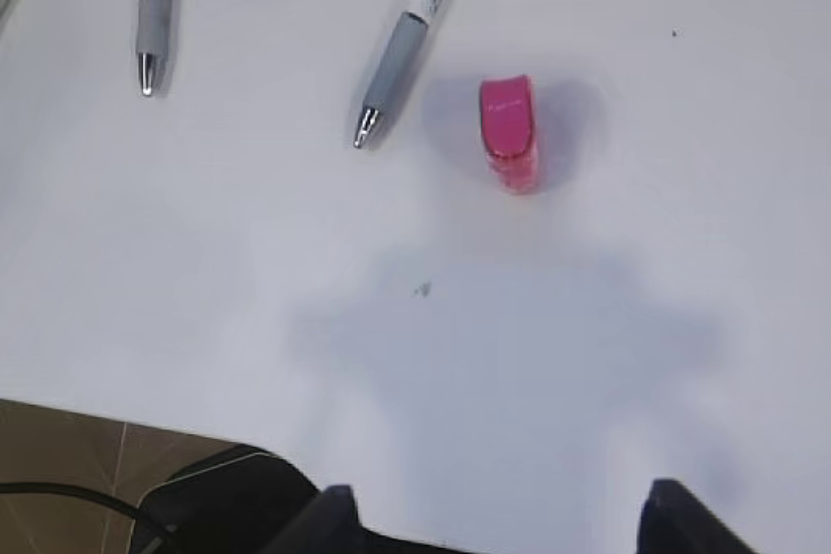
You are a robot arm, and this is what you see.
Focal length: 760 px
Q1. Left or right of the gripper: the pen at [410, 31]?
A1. Left

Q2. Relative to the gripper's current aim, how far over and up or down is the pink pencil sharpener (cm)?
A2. Right by 0.8 centimeters and up by 4.0 centimeters

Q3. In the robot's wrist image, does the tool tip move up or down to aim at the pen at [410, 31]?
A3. Up

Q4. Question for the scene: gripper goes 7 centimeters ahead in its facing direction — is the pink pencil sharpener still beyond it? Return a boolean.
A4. True

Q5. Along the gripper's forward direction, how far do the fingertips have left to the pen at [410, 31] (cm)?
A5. Around 22.6 centimeters

